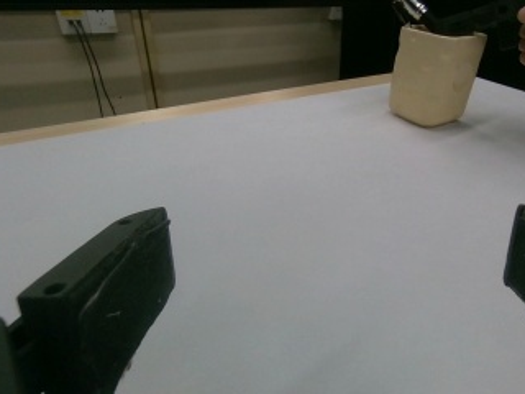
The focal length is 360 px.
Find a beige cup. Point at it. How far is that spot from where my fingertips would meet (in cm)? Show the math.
Where the fingertips would meet: pixel (334, 220), depth ≈ 11.4 cm
Beige cup: pixel (437, 59), depth ≈ 40.4 cm
Forward = object depth - fingertip depth = 40.4 - 11.4 = 29.0 cm
Right of the fingertips ≈ 14.2 cm
Down from the fingertips ≈ -16.4 cm
Total distance = sqrt(forward^2 + right^2 + down^2) = sqrt(29.0^2 + 14.2^2 + (-16.4)^2) = 36.2 cm
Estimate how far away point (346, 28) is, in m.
1.410
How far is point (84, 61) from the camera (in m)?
1.252
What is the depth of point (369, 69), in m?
1.390
